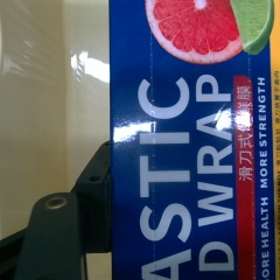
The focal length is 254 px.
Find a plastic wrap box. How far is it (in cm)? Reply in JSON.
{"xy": [193, 145], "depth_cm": 7.8}
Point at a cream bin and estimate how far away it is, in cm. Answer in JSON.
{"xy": [28, 117], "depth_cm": 18.4}
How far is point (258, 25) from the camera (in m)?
0.080
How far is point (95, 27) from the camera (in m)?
0.282
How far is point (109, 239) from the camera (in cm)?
7.7
